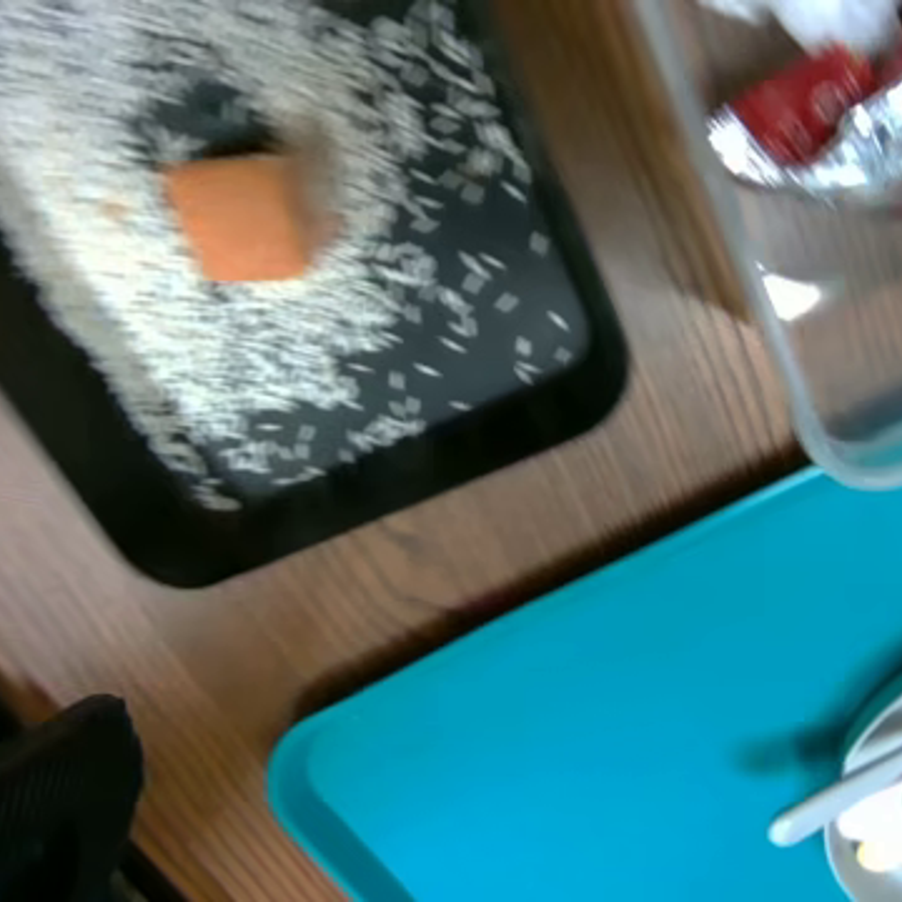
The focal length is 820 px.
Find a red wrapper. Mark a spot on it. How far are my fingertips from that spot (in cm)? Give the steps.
Where the fingertips would meet: at (517, 741), depth ~ 9.5 cm
Red wrapper: at (793, 108), depth ~ 22.4 cm
Ahead = object depth - fingertip depth = 22.4 - 9.5 = 12.9 cm
Right of the fingertips ~ 7.5 cm
Down from the fingertips ~ -12.9 cm
Straight-line distance = sqrt(ahead**2 + right**2 + down**2) = sqrt(12.9**2 + 7.5**2 + (-12.9)**2) = 19.7 cm
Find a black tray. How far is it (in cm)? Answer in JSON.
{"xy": [186, 542], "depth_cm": 29.9}
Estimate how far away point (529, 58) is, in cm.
25.2
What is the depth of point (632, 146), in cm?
26.3
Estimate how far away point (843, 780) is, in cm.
33.6
